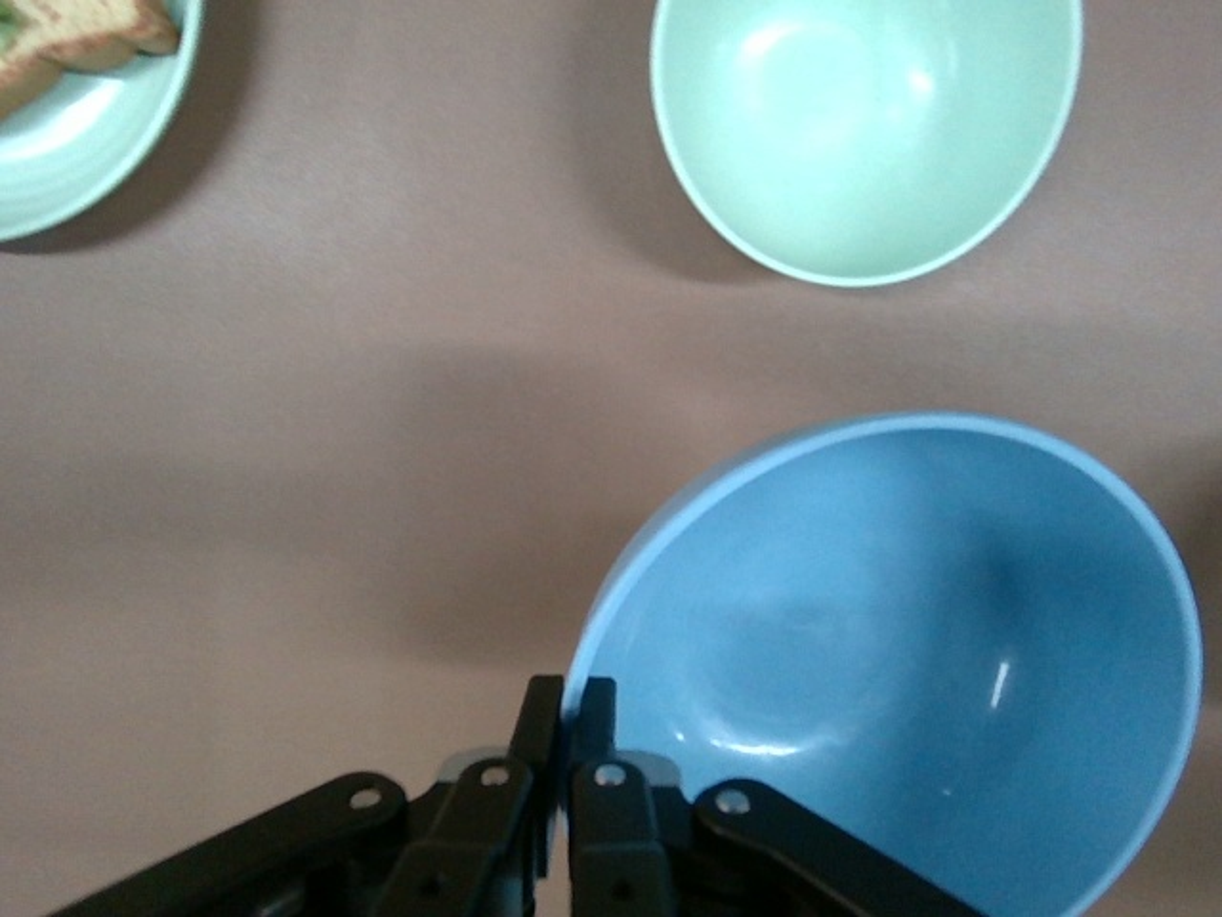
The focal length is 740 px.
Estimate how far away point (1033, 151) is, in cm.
24.0
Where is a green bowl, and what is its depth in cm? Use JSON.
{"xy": [854, 142], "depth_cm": 27.9}
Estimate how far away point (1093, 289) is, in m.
0.305
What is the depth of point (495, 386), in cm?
30.4
